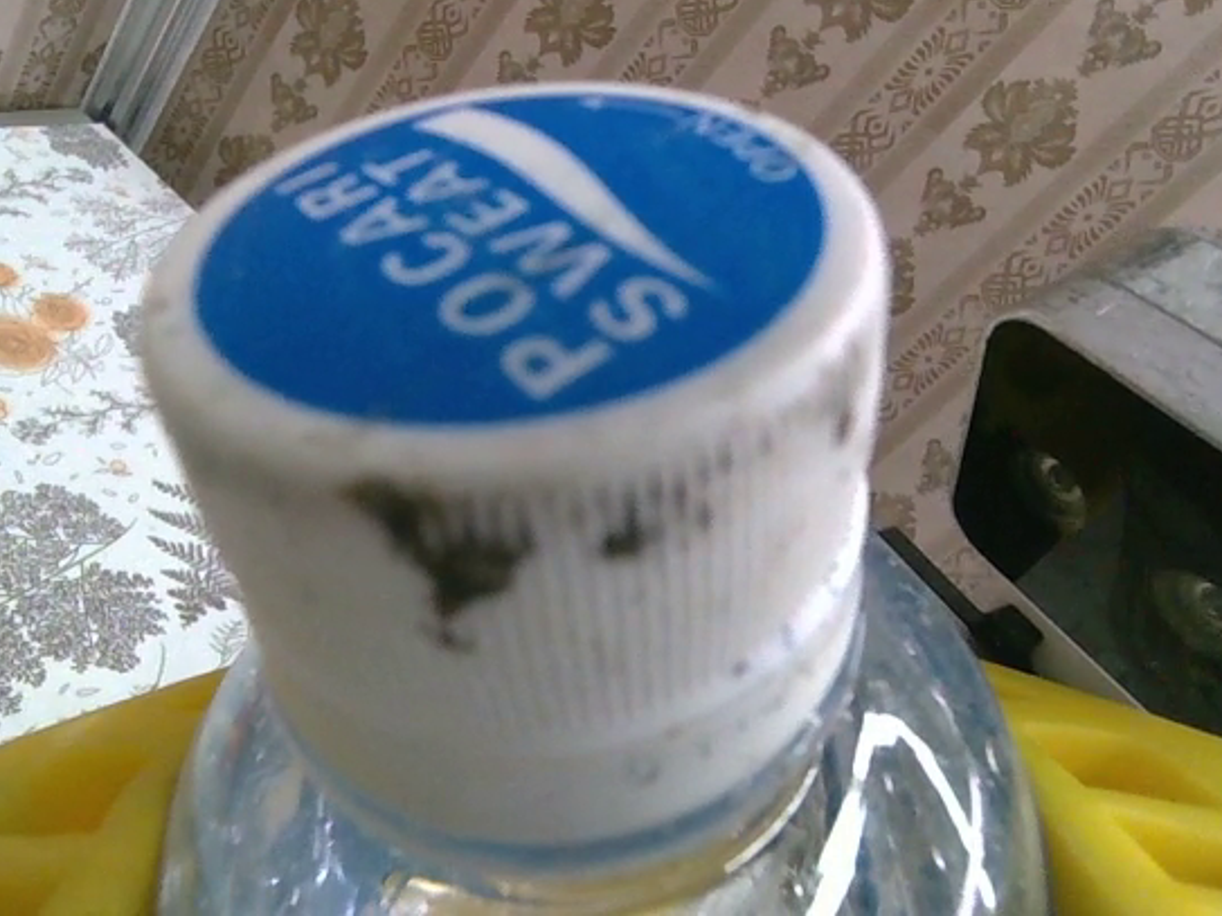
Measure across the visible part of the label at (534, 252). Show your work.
Physical span ≈ 4.3 cm
Edge pixels: (196, 305), (821, 209)
Span in the image = √((821 - 196)² + (305 - 209)²) = 632 px
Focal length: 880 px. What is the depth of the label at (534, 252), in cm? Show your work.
Distance from the camera = focal length · physical span / span in the image = 880 · 4.3 / 632 = 6.0 cm
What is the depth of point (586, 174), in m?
0.066
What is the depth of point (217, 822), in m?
0.070
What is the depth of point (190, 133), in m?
0.730
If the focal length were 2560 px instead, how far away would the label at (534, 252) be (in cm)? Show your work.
Distance from the camera = focal length · physical span / span in the image = 2560 · 4.3 / 632 = 17.4 cm
